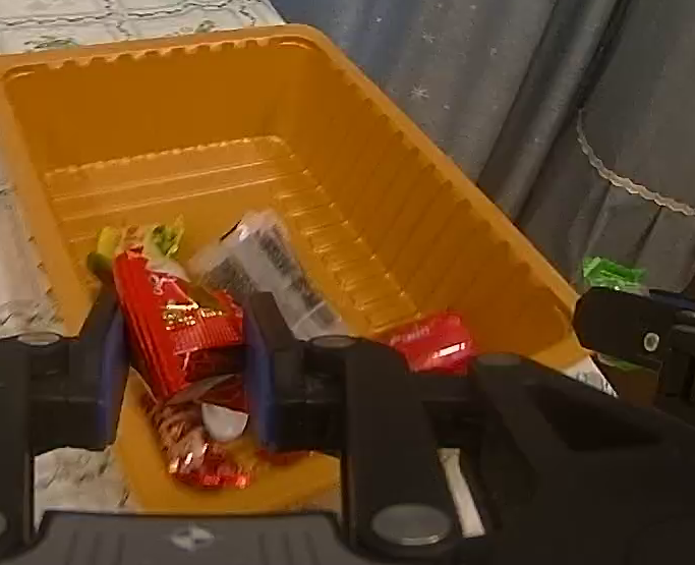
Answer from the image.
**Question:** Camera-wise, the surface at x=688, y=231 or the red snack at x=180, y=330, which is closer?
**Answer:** The red snack at x=180, y=330.

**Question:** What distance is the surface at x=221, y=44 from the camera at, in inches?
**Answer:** 16.5 in.

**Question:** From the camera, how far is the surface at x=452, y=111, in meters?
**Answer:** 1.431 m.

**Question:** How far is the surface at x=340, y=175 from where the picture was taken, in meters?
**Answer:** 0.439 m.

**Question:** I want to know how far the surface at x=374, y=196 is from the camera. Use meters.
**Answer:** 0.421 m.

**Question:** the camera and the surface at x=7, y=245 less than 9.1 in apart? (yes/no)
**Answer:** No.

